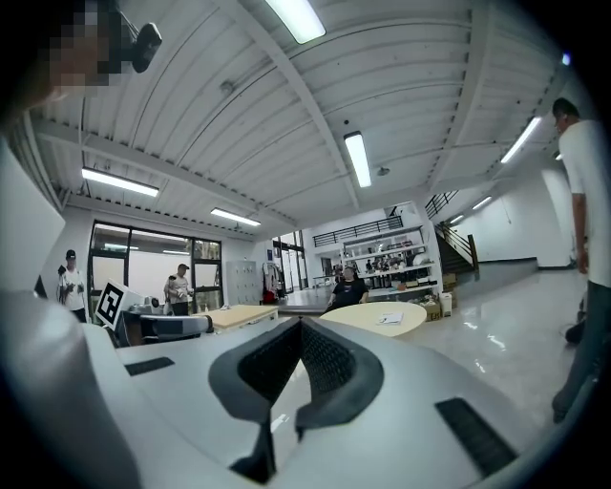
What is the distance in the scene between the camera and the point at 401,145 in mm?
1684

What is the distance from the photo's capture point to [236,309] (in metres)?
2.158

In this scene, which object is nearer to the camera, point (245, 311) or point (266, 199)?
point (245, 311)

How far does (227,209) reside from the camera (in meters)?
3.069

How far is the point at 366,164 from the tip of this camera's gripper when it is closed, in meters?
2.132

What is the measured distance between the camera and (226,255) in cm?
421.8

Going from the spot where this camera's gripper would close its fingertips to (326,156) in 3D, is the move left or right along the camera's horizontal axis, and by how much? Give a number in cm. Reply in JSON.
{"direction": "right", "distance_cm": 36.3}

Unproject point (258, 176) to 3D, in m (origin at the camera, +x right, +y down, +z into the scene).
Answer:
(-0.723, -1.188, 2.183)

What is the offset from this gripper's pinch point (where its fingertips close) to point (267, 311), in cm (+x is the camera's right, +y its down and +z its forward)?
(-49.1, 87.3, 186.5)

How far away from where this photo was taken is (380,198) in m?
3.299

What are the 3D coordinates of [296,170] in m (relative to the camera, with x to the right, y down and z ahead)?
(-0.092, -1.266, 2.181)

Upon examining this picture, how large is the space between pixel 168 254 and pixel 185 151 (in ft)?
9.478

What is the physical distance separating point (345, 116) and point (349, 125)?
6.04 inches

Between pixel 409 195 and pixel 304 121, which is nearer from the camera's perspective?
pixel 304 121

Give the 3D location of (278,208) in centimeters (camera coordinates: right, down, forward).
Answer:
(-58.2, -96.6, 343.1)

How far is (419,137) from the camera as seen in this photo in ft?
4.809

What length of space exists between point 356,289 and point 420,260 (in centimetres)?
147.1

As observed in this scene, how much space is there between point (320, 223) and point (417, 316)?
11.343 feet

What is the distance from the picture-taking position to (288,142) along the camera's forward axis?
63.63 inches

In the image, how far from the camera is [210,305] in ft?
12.214

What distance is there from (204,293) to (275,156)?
13.163ft

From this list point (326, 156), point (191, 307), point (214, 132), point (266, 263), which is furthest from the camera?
point (266, 263)

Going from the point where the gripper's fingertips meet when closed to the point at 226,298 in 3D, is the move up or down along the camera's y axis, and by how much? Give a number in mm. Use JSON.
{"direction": "down", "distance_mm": 1455}

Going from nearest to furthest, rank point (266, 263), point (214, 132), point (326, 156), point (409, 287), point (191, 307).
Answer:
point (214, 132)
point (326, 156)
point (409, 287)
point (191, 307)
point (266, 263)

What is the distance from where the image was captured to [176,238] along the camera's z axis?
10.279ft

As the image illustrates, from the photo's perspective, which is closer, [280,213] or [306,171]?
[306,171]

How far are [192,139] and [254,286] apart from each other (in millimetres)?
3997
